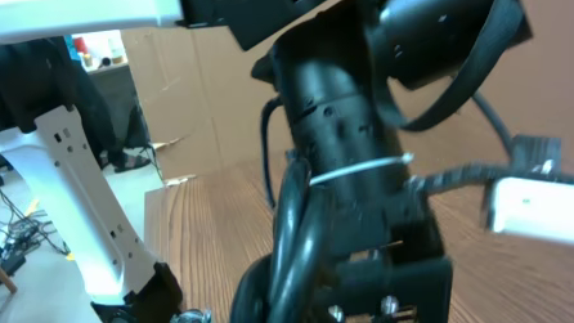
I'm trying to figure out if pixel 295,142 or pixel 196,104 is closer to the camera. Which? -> Pixel 295,142
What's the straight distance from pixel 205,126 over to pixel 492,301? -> 67.5 centimetres
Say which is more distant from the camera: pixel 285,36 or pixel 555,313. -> Pixel 555,313
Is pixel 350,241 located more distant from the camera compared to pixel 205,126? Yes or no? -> No
